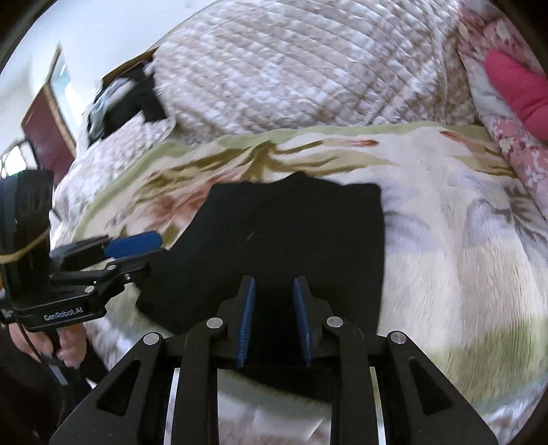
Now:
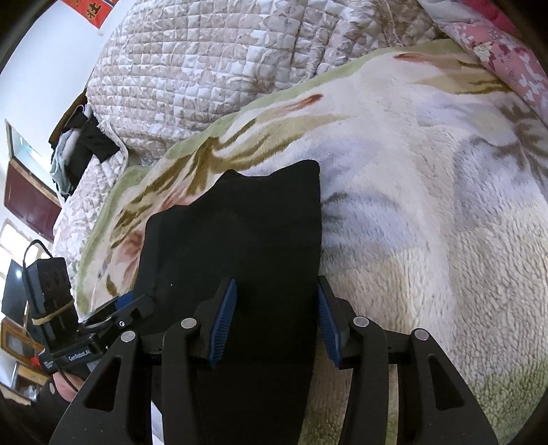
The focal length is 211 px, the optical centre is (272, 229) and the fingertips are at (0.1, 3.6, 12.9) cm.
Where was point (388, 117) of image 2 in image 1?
[428, 174]
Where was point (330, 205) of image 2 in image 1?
[386, 217]
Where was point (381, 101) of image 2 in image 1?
[424, 162]
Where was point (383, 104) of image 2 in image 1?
[425, 164]
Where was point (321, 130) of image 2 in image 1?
[380, 168]
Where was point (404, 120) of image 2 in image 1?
[438, 179]
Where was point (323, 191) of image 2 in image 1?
[383, 207]
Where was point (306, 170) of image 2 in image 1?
[374, 190]
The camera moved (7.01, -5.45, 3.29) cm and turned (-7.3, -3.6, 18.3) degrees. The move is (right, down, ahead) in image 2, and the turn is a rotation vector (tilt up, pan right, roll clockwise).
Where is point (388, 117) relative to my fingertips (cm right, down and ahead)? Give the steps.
Same point in image 1: (428, 174)
Lens distortion: too large to triangulate
Estimated depth ≈ 15.1 cm
Right of the camera ≈ 10.5 cm
Down from the camera ≈ -10.2 cm
Offset = (right, down, depth) - fingertips = (10.5, -10.2, 15.1) - (0.1, 3.6, 12.9) = (10.4, -13.8, 2.2) cm
Between the fingers? no
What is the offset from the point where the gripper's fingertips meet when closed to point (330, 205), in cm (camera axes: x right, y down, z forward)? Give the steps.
Same point in image 1: (386, 217)
Lens distortion: too large to triangulate
Estimated depth ≈ 14.4 cm
Right of the camera = (x - centre x) × depth / focal length = (330 - 272) × 14.4 / 211 = 4.0 cm
Down from the camera = (y - centre y) × depth / focal length = (205 - 229) × 14.4 / 211 = -1.6 cm
Offset = (right, down, depth) - fingertips = (4.0, -1.6, 14.4) - (0.1, 3.6, 12.9) = (3.9, -5.2, 1.5) cm
Between the fingers? no
